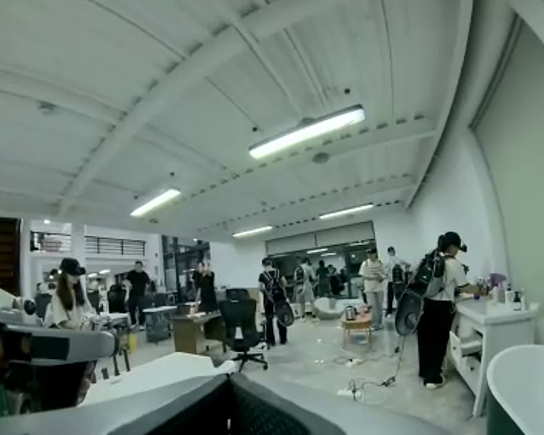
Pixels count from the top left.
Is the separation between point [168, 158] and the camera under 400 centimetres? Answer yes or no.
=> yes
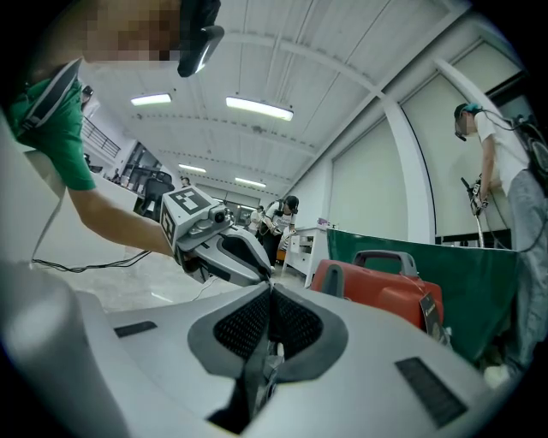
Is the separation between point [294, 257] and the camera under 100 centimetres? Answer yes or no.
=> no
